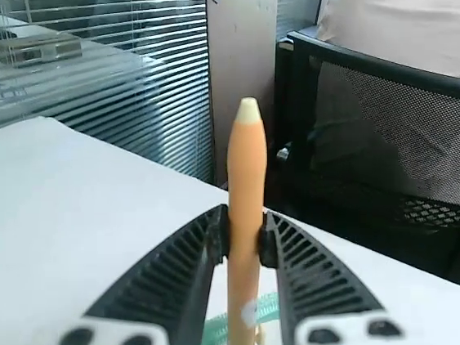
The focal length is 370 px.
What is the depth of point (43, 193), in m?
0.543
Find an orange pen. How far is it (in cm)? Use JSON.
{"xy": [246, 151], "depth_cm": 12.3}
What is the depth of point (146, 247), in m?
0.476
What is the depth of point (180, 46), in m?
1.166
